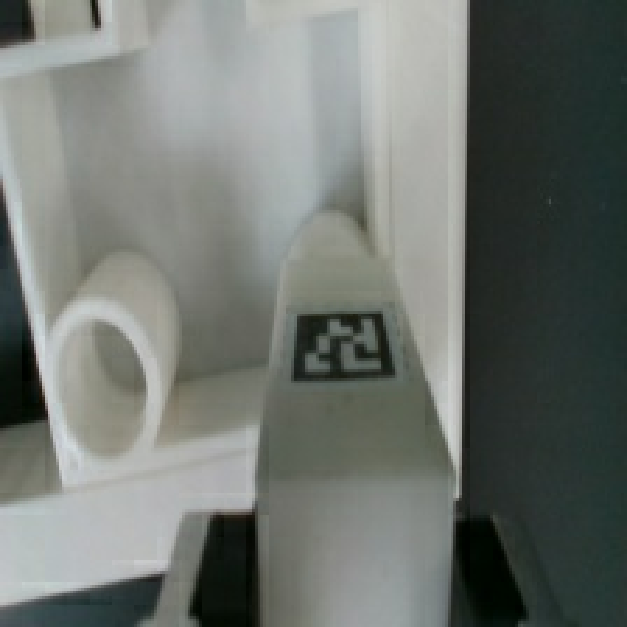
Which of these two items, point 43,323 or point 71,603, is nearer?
point 43,323

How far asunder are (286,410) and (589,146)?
13.0 cm

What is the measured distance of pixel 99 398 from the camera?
5.78 inches

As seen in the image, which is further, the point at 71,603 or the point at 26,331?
the point at 71,603

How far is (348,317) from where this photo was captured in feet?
0.304

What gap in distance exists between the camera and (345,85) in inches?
5.57

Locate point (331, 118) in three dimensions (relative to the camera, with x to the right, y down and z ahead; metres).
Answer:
(0.004, -0.035, 0.143)

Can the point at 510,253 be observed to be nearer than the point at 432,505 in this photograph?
No

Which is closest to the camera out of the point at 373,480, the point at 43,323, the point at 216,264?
the point at 373,480

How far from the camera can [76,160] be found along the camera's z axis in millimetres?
141

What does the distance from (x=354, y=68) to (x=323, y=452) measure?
3.58 inches

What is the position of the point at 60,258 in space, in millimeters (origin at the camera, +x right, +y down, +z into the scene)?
(-80, -9, 138)

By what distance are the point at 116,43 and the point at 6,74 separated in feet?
0.102

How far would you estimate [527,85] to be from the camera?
0.479 feet

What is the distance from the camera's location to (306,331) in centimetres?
8.9

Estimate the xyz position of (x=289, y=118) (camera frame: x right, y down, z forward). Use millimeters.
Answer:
(-9, -34, 143)

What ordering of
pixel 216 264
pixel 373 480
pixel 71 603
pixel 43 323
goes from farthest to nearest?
pixel 71 603
pixel 216 264
pixel 43 323
pixel 373 480

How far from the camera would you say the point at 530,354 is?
6.54 inches

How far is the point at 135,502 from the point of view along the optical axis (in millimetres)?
134

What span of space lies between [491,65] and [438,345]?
2.21 inches

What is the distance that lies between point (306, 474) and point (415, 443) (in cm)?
1.8

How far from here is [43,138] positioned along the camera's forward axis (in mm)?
132

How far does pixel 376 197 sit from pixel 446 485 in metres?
0.064
